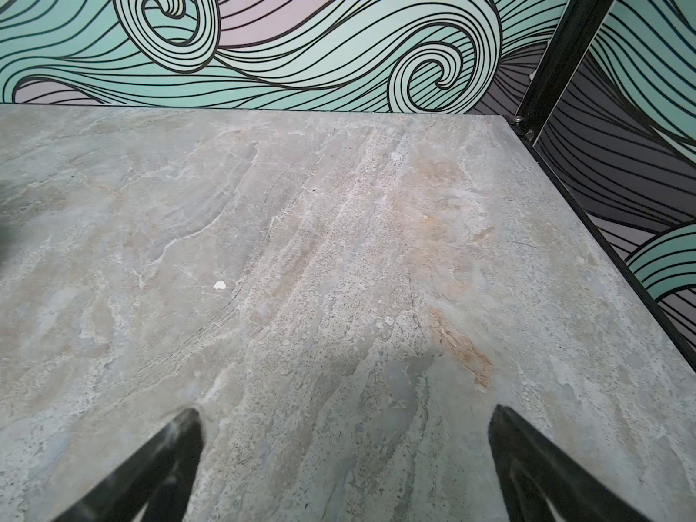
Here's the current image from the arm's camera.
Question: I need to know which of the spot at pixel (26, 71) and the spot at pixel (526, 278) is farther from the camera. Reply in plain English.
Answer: The spot at pixel (26, 71), I'd say.

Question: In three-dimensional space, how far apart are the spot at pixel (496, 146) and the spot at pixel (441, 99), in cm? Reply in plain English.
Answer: They're about 12.1 centimeters apart.

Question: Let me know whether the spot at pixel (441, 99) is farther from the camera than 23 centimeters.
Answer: yes

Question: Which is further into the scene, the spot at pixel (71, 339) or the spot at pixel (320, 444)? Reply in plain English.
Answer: The spot at pixel (71, 339), by depth.

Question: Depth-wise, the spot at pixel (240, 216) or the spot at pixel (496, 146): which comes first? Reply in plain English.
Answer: It's the spot at pixel (240, 216).

